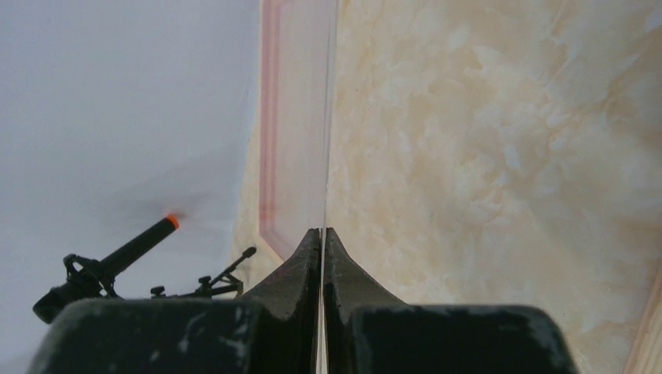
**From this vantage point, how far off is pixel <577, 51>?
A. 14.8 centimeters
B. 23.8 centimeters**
A.

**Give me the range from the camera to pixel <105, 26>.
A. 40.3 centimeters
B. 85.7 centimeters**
A.

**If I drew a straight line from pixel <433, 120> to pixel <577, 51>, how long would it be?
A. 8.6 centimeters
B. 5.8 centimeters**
A.

